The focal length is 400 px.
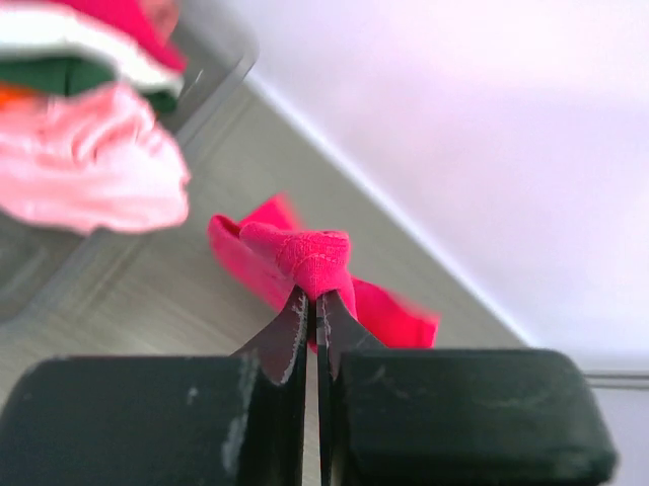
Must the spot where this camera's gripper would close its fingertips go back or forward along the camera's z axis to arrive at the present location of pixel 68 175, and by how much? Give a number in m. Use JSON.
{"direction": "forward", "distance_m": 0.157}

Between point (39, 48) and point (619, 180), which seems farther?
point (619, 180)

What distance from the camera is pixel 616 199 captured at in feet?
1.635

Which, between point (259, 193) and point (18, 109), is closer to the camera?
point (18, 109)

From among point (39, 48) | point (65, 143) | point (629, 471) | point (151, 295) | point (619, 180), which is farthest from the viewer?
point (619, 180)

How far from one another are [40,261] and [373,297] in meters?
0.312

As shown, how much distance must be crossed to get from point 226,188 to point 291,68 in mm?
189

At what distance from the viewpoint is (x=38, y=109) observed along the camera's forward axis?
0.306m

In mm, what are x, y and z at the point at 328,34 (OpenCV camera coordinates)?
(3, -255, 478)

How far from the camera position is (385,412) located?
0.034m

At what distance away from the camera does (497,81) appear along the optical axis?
0.444 metres

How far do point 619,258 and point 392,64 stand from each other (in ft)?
1.403

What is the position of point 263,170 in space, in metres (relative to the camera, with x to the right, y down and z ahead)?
(-0.084, -0.101, 0.540)

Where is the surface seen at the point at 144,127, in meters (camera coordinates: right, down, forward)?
(-0.163, -0.107, 0.356)

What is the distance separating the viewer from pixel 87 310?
0.383 meters

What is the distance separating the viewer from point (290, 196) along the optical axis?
0.557 metres

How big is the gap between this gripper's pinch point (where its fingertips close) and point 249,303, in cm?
34.9

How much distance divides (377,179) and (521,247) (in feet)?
0.828

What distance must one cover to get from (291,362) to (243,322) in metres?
0.411

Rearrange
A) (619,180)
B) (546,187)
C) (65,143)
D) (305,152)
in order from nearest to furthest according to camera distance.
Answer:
(65,143) < (619,180) < (546,187) < (305,152)

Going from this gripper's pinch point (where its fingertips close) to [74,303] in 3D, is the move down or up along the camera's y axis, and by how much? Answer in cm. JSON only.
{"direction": "down", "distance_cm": 3.8}

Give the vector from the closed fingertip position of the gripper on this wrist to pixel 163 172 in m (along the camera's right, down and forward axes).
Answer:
(-0.138, -0.082, 0.198)

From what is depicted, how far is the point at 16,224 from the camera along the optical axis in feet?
1.200

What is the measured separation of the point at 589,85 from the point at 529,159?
0.362 feet

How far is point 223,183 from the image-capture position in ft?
1.646

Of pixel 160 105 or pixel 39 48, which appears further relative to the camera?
pixel 160 105

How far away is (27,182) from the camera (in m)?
0.311
